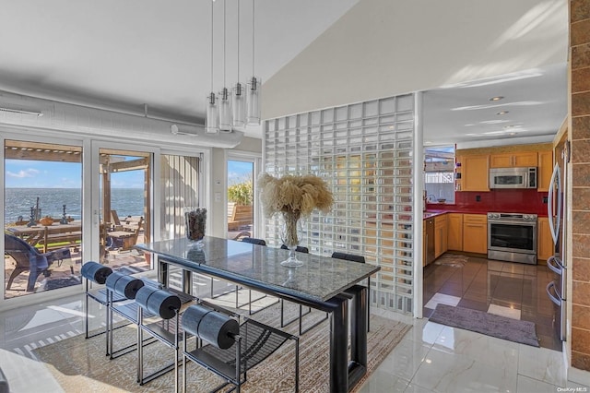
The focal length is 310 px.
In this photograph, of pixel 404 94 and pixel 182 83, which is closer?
pixel 404 94

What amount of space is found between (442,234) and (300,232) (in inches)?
189

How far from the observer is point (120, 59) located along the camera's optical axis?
10.6 ft

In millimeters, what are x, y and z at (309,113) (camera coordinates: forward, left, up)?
(4117, -187, 1094)

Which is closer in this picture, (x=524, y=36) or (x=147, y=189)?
(x=524, y=36)

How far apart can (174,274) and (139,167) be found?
5.72 feet

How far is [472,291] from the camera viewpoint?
164 inches

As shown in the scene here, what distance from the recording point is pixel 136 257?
4.71 m

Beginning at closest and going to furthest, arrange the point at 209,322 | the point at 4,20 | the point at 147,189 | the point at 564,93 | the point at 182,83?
the point at 209,322, the point at 4,20, the point at 564,93, the point at 182,83, the point at 147,189

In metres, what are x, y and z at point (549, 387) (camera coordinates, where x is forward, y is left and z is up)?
(2.16, -1.75, -1.31)

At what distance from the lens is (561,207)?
310 cm

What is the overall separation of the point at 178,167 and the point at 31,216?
2011mm

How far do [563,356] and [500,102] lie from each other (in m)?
2.56

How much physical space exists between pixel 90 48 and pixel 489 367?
4430mm

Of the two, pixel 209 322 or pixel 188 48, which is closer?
pixel 209 322

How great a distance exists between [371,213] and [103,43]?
324 centimetres

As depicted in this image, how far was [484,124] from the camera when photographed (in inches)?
185

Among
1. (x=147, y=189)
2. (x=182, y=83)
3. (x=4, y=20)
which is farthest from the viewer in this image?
(x=147, y=189)

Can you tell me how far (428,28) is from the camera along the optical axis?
3.06 metres

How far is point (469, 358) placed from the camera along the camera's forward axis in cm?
254

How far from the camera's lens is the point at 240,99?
2365 mm

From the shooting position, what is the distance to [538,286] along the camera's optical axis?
434cm

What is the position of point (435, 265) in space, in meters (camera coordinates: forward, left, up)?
(5.52, -2.47, -1.21)
